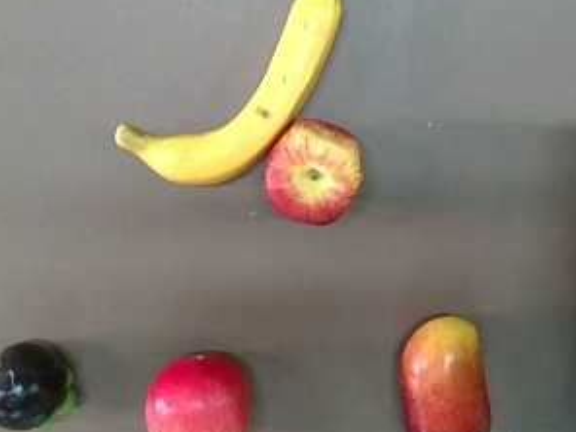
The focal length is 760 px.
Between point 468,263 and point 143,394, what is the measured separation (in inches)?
10.69

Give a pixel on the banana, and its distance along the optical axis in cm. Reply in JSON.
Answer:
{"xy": [252, 111], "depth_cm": 51.6}

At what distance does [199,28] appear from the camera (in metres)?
0.54

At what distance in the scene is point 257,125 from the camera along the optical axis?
0.52 metres

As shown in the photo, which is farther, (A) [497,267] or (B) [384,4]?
(A) [497,267]

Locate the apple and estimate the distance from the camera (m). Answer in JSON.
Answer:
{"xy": [312, 170], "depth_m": 0.495}

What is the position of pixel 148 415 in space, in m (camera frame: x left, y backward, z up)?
(0.099, -0.550, -0.142)

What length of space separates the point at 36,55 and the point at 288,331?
278 mm

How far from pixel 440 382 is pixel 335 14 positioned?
26.5 cm

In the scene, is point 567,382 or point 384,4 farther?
point 567,382

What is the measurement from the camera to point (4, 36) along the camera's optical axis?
1.781 feet

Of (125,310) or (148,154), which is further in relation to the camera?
(125,310)

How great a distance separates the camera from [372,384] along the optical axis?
59.2cm

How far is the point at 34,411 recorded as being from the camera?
55.7 centimetres

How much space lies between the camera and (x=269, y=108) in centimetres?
51.3

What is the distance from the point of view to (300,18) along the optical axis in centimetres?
50.2

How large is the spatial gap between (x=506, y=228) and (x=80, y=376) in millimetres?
347

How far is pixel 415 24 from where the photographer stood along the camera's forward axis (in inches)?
20.78

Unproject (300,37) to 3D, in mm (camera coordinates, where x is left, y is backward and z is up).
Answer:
(-9, -503, 120)
